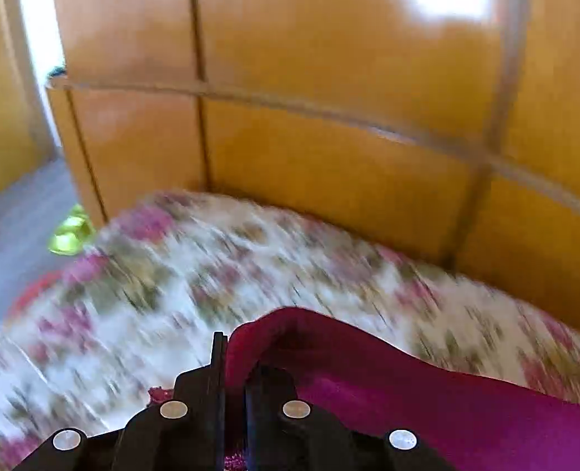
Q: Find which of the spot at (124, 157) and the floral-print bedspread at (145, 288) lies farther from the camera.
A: The spot at (124, 157).
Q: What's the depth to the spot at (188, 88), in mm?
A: 457 millimetres.
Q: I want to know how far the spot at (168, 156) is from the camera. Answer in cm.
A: 56.7 centimetres.
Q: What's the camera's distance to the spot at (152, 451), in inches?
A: 2.2 inches.
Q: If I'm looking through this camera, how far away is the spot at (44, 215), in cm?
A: 130.0 centimetres.
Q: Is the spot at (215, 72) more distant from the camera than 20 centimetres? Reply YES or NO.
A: YES.
